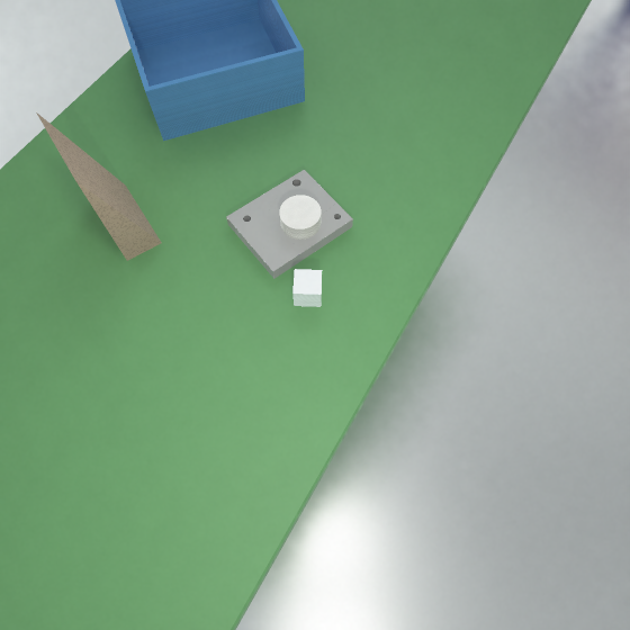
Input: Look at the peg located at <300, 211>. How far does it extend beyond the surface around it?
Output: 0.019 meters
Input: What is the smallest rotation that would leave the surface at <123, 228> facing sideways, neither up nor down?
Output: 0 deg
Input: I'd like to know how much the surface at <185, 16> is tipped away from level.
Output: 90 deg
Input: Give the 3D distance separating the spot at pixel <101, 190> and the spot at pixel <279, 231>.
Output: 0.185 meters
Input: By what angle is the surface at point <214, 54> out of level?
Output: 0 deg
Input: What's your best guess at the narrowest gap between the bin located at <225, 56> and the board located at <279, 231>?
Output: 0.119 meters
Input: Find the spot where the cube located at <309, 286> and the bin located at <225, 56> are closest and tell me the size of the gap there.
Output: 0.251 meters
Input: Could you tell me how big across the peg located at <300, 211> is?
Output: 0.045 meters
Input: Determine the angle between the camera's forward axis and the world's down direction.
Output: 25 deg
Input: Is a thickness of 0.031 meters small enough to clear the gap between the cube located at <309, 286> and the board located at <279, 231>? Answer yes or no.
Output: No
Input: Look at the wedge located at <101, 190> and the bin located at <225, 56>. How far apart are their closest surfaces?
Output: 0.079 meters
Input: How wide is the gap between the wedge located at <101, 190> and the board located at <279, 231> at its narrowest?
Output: 0.078 meters
